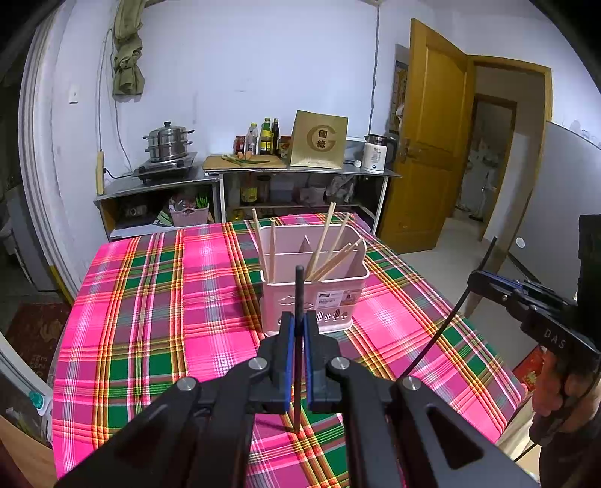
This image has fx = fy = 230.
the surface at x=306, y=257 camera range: 31.9 cm
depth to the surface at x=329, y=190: 160.6 cm
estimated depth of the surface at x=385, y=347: 33.0 cm
